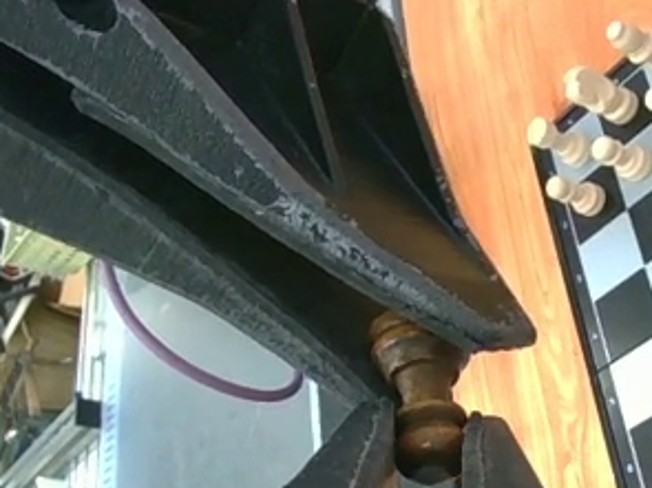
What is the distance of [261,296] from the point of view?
149 mm

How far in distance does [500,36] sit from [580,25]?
0.072 metres

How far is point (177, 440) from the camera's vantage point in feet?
2.649

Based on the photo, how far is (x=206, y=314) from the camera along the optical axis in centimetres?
83.0

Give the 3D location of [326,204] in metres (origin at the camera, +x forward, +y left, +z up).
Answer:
(0.143, -0.001, 0.006)

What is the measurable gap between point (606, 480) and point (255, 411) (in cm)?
34.8

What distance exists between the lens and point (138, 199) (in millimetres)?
152

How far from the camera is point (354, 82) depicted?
0.613 ft

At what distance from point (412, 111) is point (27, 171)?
0.067m

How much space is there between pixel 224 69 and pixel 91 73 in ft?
0.094

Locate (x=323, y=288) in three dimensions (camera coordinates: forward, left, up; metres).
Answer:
(0.153, 0.000, -0.007)

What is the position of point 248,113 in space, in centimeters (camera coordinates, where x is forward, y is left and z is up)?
(15.9, 1.2, 2.1)

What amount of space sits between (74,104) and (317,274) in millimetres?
46

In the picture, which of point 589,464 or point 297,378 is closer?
point 589,464

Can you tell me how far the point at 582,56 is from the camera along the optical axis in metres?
0.505

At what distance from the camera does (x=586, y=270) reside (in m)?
0.433

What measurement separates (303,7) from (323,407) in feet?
1.527

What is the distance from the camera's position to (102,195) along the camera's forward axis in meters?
0.153

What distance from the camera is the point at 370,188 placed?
16.0cm
